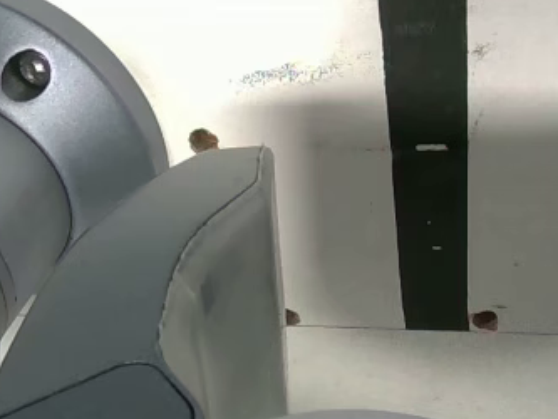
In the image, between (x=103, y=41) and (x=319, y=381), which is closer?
(x=103, y=41)

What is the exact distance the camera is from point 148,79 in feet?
0.59

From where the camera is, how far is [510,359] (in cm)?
21.5

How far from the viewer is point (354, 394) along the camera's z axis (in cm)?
24.0

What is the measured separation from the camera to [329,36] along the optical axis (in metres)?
0.16

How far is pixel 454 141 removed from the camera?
0.17 m

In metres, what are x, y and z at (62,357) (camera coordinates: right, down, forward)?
(-0.026, 0.018, 0.077)

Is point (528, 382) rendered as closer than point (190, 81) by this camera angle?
No

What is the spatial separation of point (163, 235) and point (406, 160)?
3.94 inches

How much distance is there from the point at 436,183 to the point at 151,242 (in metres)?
0.11

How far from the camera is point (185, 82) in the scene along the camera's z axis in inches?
6.97

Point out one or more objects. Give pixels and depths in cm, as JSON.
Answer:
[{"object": "narrow black strip", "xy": [421, 62], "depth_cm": 16.2}]

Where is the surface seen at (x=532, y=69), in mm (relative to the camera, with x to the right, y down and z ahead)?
(61, -34, 158)

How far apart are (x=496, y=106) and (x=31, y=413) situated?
13.3 cm

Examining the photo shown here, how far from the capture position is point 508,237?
0.614ft

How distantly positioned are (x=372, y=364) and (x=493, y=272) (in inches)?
2.28

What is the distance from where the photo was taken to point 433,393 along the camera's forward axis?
23.2cm

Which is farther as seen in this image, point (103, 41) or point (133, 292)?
point (103, 41)
